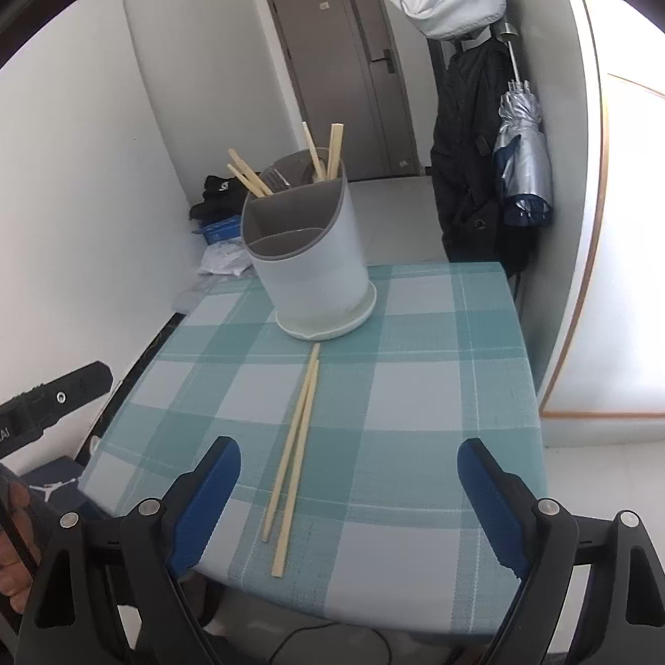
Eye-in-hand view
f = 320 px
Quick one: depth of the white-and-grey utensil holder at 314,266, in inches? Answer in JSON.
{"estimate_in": 10.4}

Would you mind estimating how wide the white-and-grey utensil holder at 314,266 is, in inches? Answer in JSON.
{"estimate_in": 4.0}

